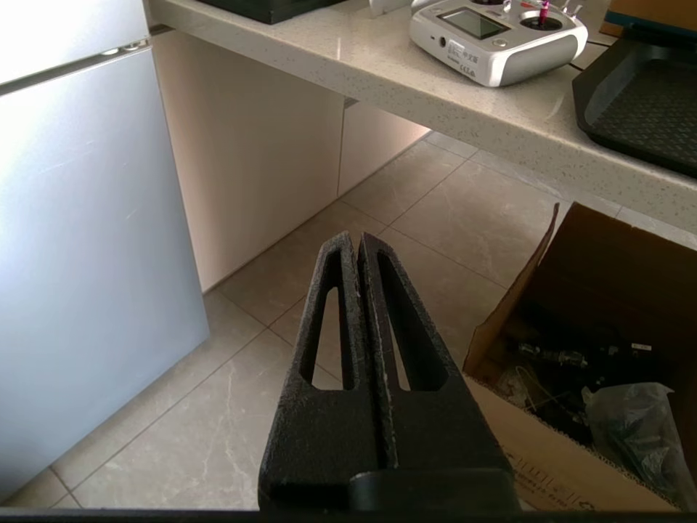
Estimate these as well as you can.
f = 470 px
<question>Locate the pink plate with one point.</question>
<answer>I'd need a view that shows the pink plate, and this one doesn't.</answer>
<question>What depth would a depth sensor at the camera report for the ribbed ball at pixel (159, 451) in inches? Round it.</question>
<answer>No ribbed ball in view, so I can't say.</answer>
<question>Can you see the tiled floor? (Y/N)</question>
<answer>Y</answer>
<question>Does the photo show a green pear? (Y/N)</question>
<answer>N</answer>
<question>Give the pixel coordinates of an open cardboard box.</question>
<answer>(640, 291)</answer>
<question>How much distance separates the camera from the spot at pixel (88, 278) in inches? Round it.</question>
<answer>The spot at pixel (88, 278) is at a depth of 33 inches.</answer>
